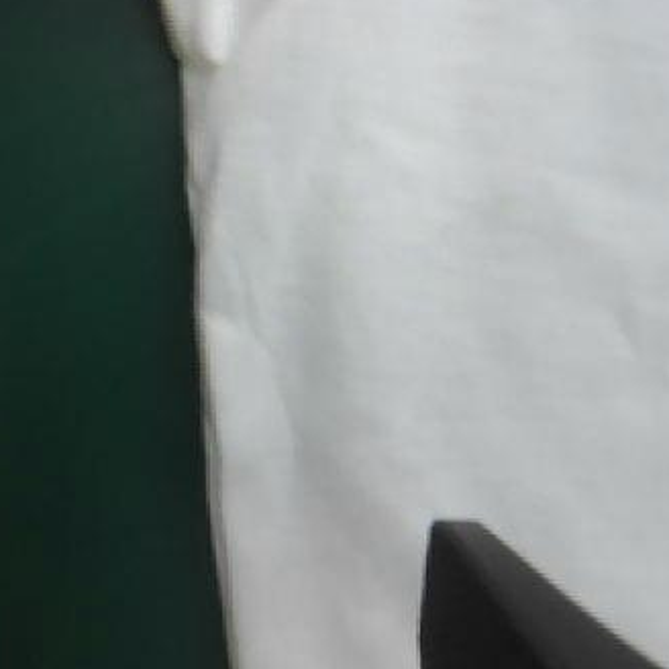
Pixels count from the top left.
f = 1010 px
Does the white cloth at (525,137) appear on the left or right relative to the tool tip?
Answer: Right.
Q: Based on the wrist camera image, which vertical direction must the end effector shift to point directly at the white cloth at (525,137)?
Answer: Up.
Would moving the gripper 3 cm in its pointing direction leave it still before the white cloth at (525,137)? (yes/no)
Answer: Yes.
